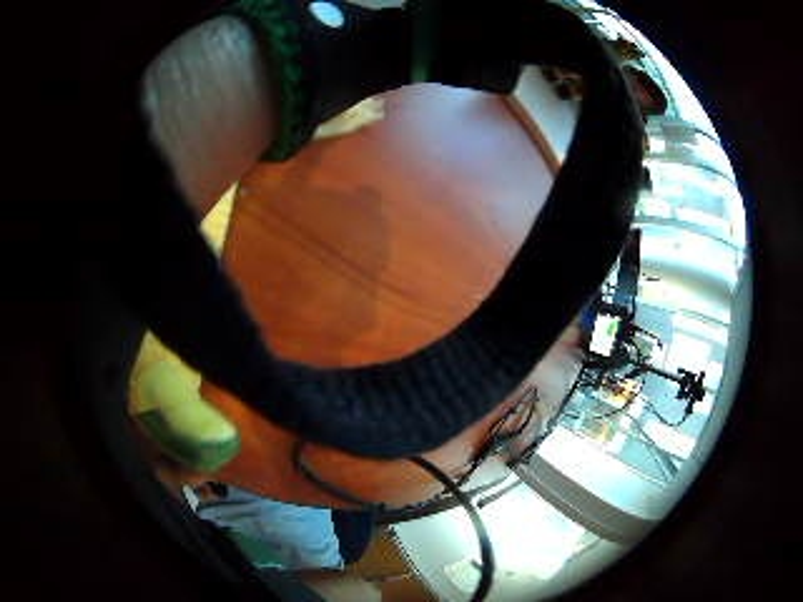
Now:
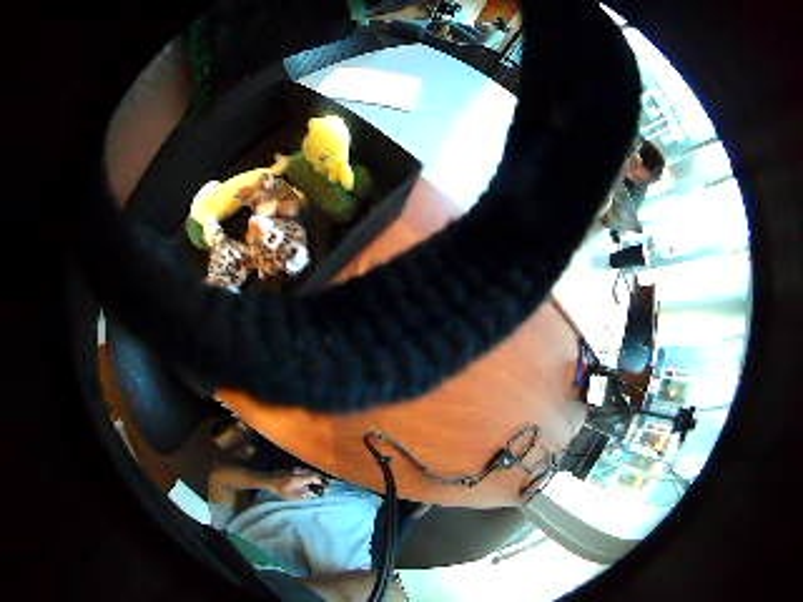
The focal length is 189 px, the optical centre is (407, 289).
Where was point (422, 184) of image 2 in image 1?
out of view
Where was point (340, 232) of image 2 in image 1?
out of view
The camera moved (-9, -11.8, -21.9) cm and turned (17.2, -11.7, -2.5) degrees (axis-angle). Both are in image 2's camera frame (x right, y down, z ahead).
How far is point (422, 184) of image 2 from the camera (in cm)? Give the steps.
Match in image 1: out of view, so can't triangulate
Depth ≈ 35.8 cm
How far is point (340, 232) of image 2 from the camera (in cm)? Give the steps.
Match in image 1: out of view, so can't triangulate
Depth ≈ 29.3 cm
